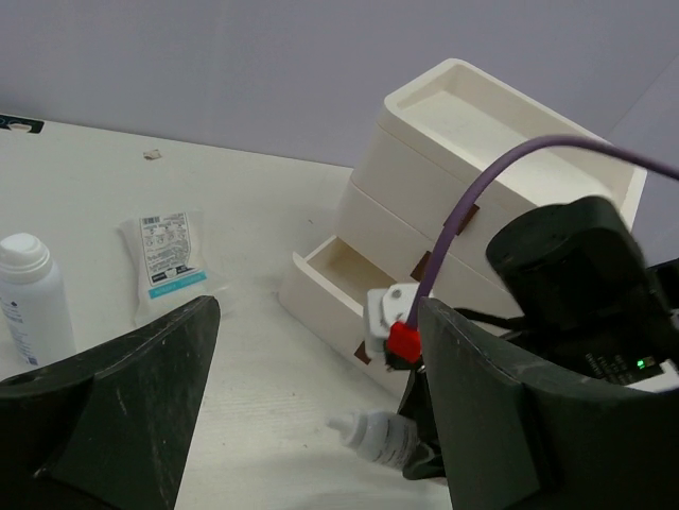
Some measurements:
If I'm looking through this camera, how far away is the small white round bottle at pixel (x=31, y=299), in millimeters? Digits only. 302
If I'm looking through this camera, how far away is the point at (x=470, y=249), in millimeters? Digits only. 448
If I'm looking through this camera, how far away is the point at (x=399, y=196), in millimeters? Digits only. 466
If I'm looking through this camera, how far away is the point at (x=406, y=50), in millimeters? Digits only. 667
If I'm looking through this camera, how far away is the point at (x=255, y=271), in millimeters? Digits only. 550
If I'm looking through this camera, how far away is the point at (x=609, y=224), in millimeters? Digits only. 204
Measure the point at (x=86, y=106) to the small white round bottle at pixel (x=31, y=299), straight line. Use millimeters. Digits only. 443
